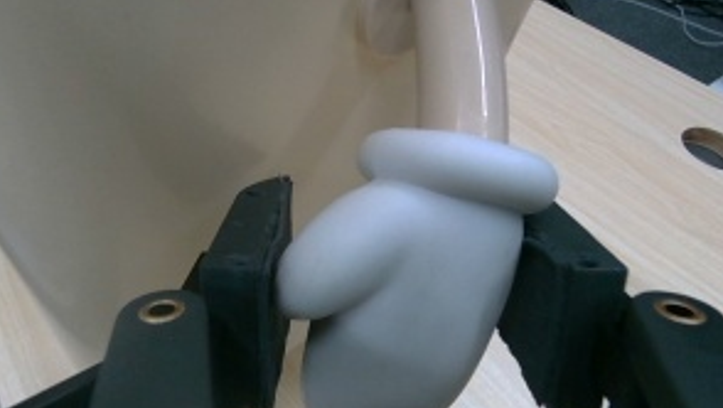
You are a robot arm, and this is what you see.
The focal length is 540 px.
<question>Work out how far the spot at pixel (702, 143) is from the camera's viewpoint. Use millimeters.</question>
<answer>The camera is 435 mm from the spot at pixel (702, 143).</answer>
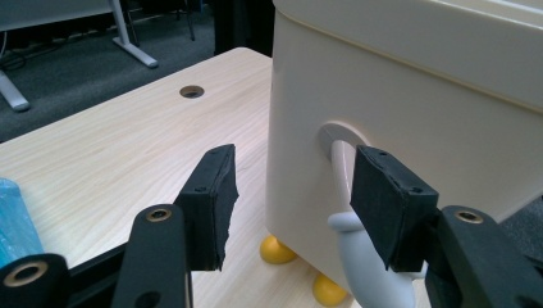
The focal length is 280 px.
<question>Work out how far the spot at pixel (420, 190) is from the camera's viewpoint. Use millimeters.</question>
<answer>The camera is 72 mm from the spot at pixel (420, 190).</answer>
